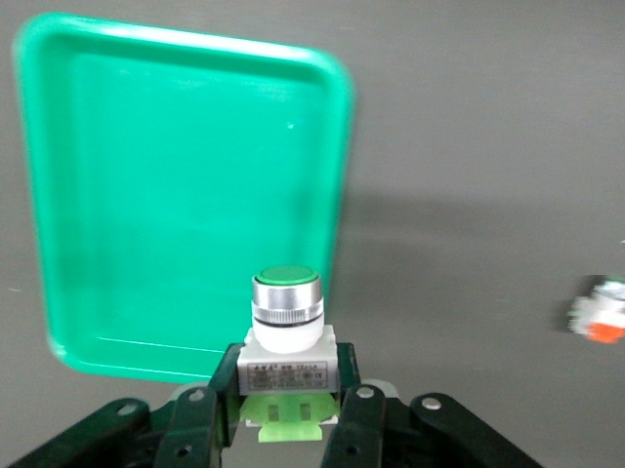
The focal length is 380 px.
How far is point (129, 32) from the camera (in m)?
0.296
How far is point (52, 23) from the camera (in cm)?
29.2
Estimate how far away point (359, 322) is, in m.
0.403
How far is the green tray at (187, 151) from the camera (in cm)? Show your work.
Real size ≈ 33.0 cm
Opposite edges: (144, 377), (189, 32)
Size in pixels = sqrt((189 - 144)^2 + (377 - 32)^2) = 348 px
Distance = focal length * real size / size in pixels = 380 * 33.0 / 348 = 36.0 cm
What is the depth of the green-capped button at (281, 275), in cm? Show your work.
Real size ≈ 2.4 cm
Opposite edges: (257, 275), (318, 275)
Size in pixels = 318 - 257 = 61 px
Distance = focal length * real size / size in pixels = 380 * 2.4 / 61 = 15.0 cm
